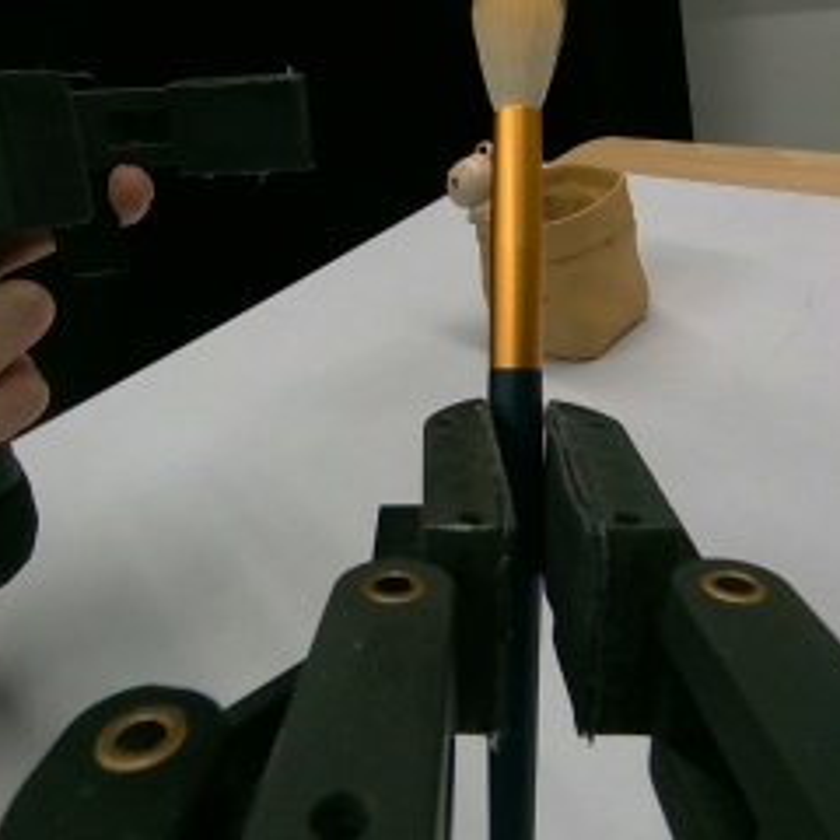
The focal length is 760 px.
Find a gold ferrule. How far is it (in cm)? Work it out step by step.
Position in the image: (516, 253)
Edges: (518, 106), (518, 365)
Apparent span = 365 - 106 = 259 px
Actual span ≈ 2.8 cm
Depth = focal length × actual span / apparent span = 760 × 2.8 / 259 = 8.2 cm
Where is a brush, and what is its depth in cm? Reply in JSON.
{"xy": [526, 50], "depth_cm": 8.3}
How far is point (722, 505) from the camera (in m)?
0.274
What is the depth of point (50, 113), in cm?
11.7
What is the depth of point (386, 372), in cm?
43.0
